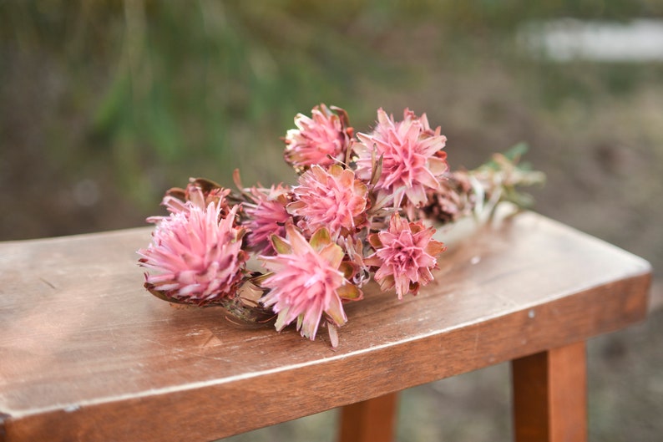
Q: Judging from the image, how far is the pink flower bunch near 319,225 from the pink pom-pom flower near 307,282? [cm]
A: 3.5 centimeters.
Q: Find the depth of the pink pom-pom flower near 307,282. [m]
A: 0.430 meters.
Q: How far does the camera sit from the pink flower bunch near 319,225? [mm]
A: 451 millimeters.
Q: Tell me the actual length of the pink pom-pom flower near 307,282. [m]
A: 0.061 meters.
